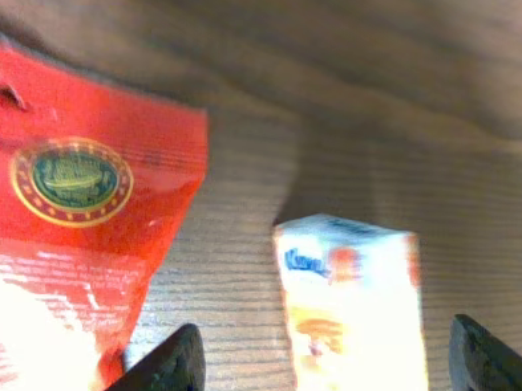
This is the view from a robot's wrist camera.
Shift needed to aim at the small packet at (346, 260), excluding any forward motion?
right: 0.8 cm; up: 0.1 cm
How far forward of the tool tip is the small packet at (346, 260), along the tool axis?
3.9 cm
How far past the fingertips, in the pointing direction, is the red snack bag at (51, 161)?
3.7 cm
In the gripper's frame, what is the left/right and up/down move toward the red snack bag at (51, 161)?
left: 7.2 cm; up: 3.3 cm
